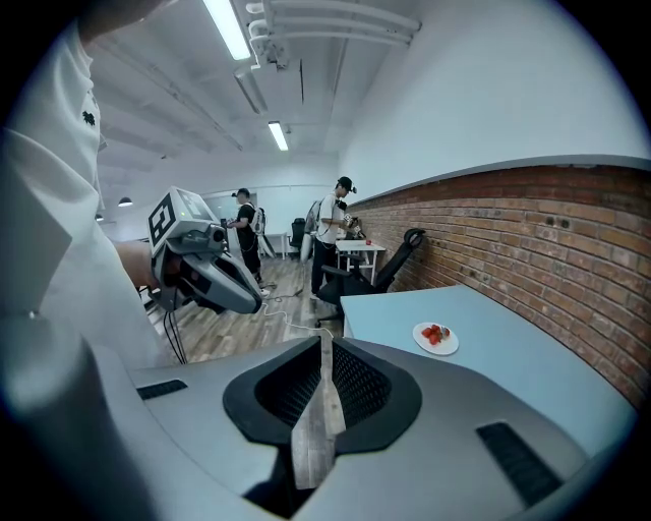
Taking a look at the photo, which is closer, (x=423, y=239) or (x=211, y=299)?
(x=211, y=299)

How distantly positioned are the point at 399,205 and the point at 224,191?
4882 mm

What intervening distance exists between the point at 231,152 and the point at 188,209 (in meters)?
5.467

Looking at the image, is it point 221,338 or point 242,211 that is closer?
point 221,338

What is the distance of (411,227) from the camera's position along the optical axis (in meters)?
1.333

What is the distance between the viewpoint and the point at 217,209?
13.641ft

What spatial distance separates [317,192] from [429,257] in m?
3.792

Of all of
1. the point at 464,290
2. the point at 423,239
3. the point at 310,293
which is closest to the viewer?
the point at 464,290

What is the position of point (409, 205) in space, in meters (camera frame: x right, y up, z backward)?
(0.786, 0.521, -1.337)

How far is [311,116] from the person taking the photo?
7.455 ft

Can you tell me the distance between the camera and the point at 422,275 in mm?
1193

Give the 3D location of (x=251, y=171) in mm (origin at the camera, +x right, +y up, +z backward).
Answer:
(-2222, 2570, -3888)

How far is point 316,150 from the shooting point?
3.727 m

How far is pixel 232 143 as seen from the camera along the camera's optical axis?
3.158m

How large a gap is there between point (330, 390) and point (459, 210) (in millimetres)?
1484

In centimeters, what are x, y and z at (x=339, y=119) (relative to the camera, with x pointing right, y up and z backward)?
(21.9, 264.7, -232.4)

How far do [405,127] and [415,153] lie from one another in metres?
0.312

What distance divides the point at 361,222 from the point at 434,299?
2.318m

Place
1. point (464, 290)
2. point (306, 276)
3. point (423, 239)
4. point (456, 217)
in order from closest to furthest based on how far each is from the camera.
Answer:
point (464, 290), point (456, 217), point (423, 239), point (306, 276)

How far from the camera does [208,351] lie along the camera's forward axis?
3.559ft

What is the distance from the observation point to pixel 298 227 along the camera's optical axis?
14.019ft

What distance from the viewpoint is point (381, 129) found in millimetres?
1387

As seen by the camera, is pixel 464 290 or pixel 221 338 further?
pixel 221 338
